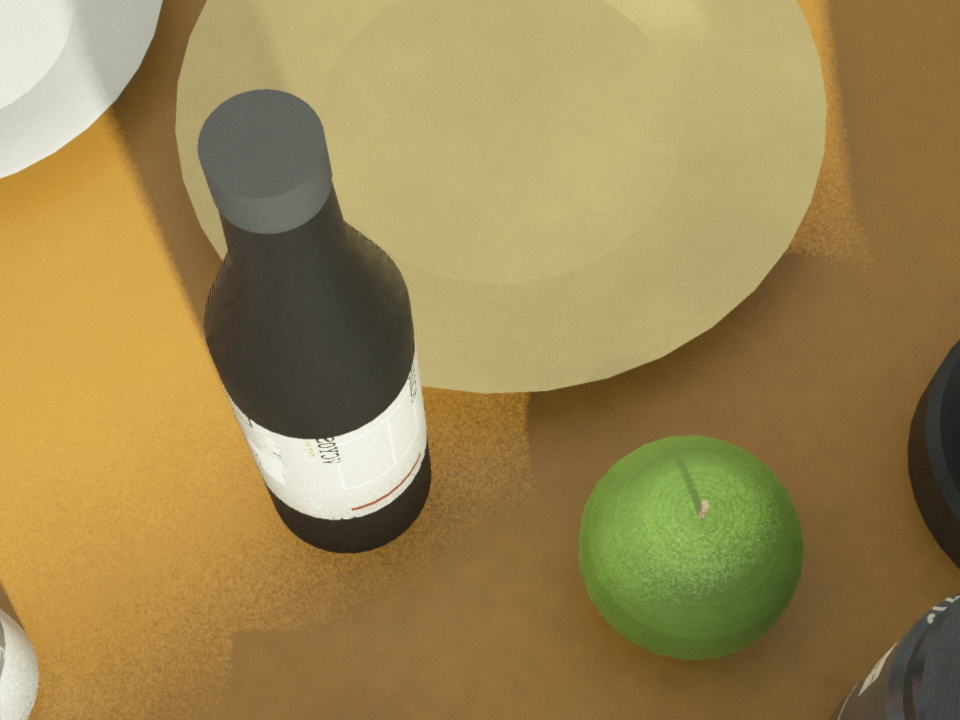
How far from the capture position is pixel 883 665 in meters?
0.453

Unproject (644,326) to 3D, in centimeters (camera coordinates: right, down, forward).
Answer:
(6.1, -1.2, 58.0)

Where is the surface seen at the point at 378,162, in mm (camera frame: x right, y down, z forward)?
(-41, -79, 627)

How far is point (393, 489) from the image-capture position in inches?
20.58

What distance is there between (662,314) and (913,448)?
0.103m

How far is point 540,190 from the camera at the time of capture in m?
0.621

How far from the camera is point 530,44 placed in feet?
2.130

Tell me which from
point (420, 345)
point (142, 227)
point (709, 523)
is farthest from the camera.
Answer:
point (142, 227)

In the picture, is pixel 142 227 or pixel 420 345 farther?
pixel 142 227

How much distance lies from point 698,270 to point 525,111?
10.3cm

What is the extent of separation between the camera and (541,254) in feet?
1.999

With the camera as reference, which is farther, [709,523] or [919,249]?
[919,249]

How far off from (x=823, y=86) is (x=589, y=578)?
0.748ft

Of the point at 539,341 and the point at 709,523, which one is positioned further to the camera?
the point at 539,341

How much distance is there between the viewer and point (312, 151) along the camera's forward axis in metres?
0.365

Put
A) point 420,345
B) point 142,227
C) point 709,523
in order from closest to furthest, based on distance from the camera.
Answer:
1. point 709,523
2. point 420,345
3. point 142,227

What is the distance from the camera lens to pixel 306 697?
21.43 inches

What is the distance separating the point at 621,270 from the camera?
0.602m

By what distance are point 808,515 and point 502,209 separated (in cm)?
16.8

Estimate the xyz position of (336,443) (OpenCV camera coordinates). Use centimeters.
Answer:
(-4.3, 2.5, 46.5)

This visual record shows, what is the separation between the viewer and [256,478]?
578 mm

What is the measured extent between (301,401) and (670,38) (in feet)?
0.939
